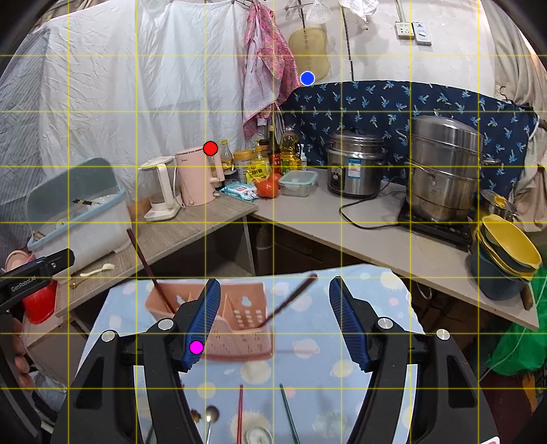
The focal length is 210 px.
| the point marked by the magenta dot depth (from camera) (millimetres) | 71 |
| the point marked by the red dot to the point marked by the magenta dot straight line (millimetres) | 809 |
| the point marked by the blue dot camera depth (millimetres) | 1055 |
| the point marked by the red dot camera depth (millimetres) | 759 |
